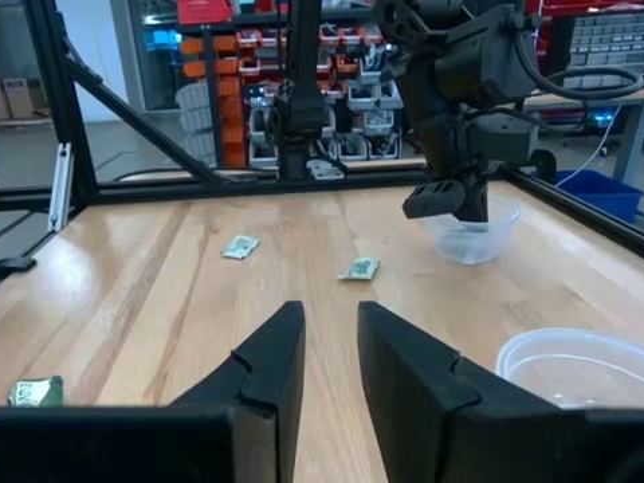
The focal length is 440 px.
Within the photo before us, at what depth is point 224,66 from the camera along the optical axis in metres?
2.429

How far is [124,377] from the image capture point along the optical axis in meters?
0.325

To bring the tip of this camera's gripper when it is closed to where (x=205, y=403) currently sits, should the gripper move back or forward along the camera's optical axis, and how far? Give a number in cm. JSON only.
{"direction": "back", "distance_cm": 5.2}

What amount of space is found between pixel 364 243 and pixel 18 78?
527.7 cm

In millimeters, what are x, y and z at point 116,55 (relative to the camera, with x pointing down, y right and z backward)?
(-1984, -2199, -4462)

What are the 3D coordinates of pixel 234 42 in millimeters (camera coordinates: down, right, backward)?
(-1102, -489, -2377)

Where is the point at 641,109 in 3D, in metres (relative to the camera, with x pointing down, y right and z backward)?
(-0.768, 1.851, -2.685)

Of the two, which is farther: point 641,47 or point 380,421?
point 641,47

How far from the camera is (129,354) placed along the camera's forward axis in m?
0.352

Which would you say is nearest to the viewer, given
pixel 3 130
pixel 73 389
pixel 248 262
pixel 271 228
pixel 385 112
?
pixel 73 389

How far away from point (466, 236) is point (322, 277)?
0.161 meters

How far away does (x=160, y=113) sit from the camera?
4511 mm

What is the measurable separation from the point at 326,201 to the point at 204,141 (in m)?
2.100

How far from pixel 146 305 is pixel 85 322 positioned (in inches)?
2.32

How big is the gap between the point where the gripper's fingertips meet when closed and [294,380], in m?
0.037

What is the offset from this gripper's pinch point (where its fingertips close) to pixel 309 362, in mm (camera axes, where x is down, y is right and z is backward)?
(77, -12, -235)

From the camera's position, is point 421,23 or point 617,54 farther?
point 617,54

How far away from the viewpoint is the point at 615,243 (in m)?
0.543

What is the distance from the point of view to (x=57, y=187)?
2.099 ft

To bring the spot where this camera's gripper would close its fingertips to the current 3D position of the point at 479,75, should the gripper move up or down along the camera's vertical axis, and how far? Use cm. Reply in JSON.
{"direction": "up", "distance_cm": 16.1}

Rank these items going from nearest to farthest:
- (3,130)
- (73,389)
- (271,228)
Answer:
1. (73,389)
2. (271,228)
3. (3,130)

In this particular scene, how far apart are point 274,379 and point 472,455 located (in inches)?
1.13

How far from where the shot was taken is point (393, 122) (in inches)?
86.18

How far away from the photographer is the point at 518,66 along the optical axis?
0.386 metres

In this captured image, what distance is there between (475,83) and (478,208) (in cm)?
13.0

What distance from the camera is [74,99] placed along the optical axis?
646mm

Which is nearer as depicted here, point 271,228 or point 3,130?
point 271,228
